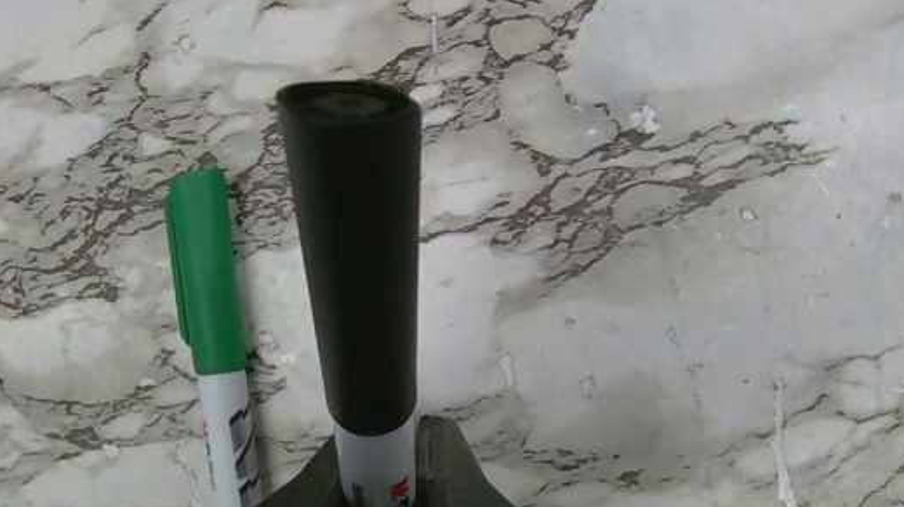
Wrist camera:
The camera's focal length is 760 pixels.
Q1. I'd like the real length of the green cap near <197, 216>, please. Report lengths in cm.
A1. About 4.1 cm

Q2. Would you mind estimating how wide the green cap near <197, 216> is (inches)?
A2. About 0.5 in

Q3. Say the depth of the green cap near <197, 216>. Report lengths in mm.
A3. About 153 mm

